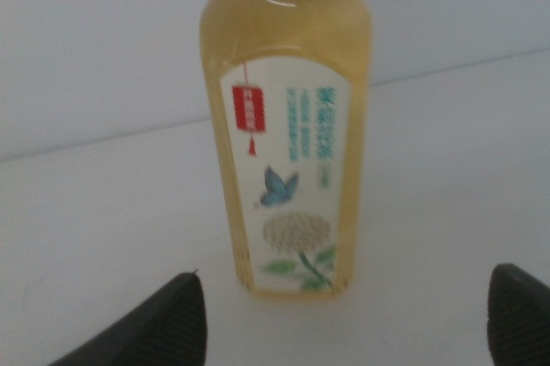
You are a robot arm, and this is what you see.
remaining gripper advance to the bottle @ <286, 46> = 6 centimetres.
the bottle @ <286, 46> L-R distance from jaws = Left 2 centimetres.
